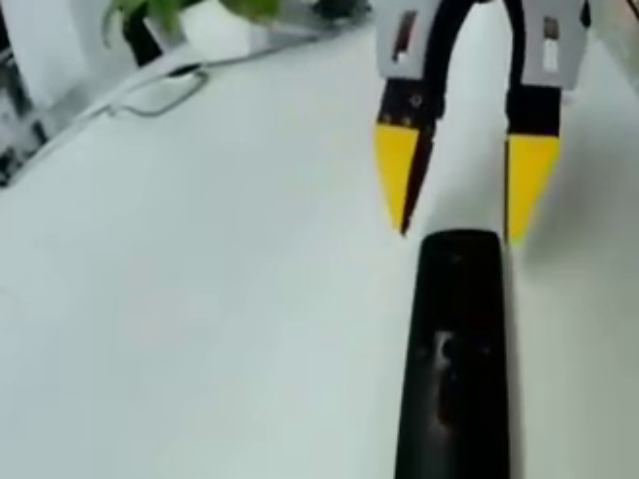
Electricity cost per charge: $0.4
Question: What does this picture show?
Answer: A robot gripper with yellow-tipped fingers is positioned by the end of a long black object on a white surface.

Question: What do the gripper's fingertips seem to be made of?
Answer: Probably plastic or rubber

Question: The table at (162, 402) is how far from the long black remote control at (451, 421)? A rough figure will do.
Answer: 5 inches

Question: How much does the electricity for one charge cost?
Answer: The electricity for one charge costs $0.4.

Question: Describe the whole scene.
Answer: A gripper with two yellow-tipped fingers reaches in from the top of the view over a white tabletop. A long, dark object lies on the surface in front of it. In the background there is a green plant in a white pot, with a thin cable lying near the table's edge.

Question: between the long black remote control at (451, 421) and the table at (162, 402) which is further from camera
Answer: The table

